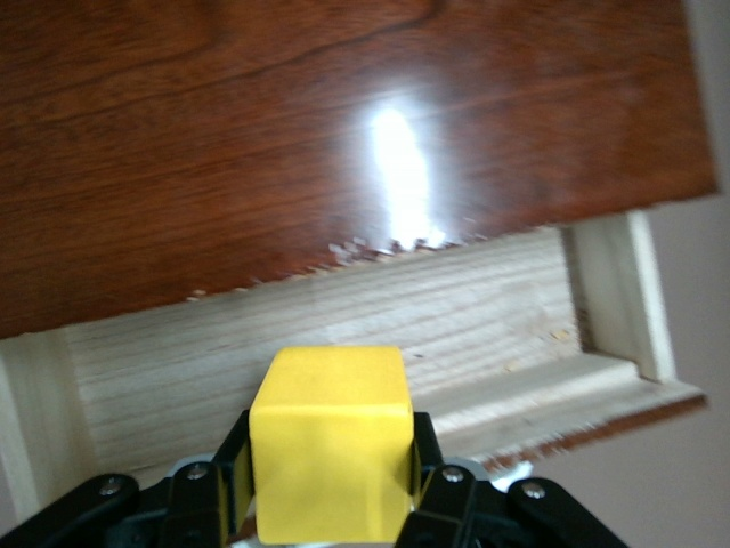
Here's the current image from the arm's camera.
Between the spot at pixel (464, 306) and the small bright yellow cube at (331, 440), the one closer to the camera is the small bright yellow cube at (331, 440).
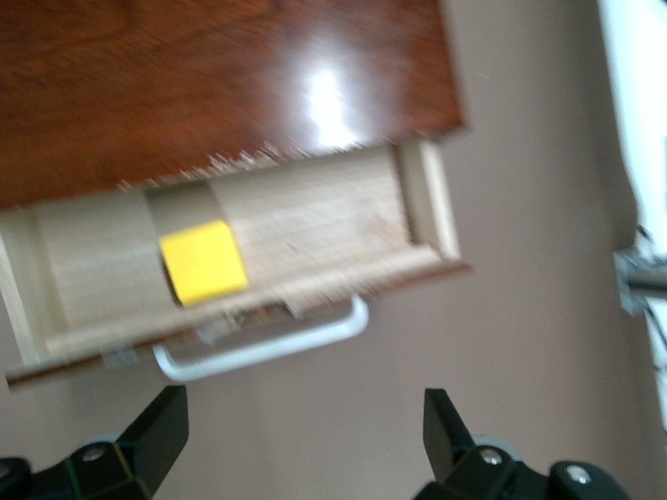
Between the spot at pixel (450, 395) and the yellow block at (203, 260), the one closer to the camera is the yellow block at (203, 260).
